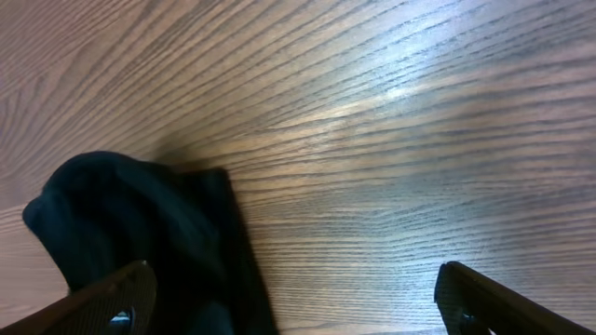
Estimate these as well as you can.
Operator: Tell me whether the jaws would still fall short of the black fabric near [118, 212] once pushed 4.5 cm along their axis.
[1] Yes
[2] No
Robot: 1
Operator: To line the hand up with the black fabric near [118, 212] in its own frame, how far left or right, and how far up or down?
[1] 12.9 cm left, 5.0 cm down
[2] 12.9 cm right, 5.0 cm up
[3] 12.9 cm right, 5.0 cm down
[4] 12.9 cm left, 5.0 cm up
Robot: 1
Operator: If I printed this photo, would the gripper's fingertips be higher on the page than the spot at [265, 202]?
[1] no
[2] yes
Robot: 1
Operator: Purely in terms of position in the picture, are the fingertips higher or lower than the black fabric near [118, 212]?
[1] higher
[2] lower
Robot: 2
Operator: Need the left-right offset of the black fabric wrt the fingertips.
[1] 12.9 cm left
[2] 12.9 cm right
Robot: 1
